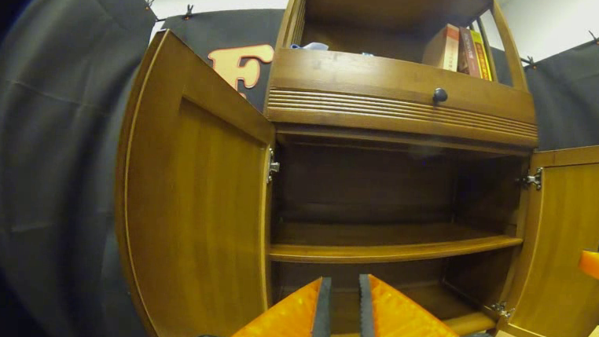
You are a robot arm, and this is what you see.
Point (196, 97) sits 15.6 centimetres from the camera.
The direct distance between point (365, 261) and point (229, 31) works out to 110.5 centimetres.
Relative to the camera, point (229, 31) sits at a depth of 93.4 centimetres.
